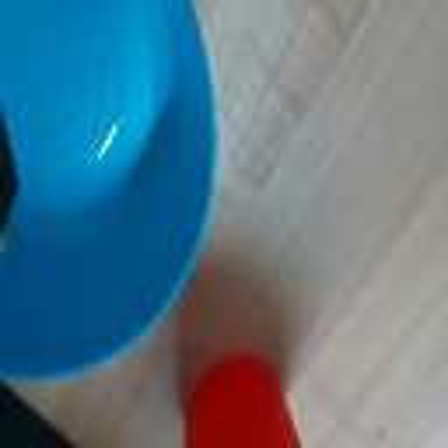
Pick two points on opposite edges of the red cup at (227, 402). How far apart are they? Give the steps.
Actual size ≈ 4.4 cm
Opposite edges: (190, 402), (285, 402)
Size in the image = 285 - 190 = 95 px
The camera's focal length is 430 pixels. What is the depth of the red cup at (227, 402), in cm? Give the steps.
Distance = focal length · actual size / size in the image = 430 · 4.4 / 95 = 19.9 cm
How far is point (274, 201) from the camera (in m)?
0.19
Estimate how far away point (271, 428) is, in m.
0.18
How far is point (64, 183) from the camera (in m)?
0.17
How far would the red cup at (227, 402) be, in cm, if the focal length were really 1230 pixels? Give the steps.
Distance = focal length · actual size / size in the image = 1230 · 4.4 / 95 = 57.0 cm
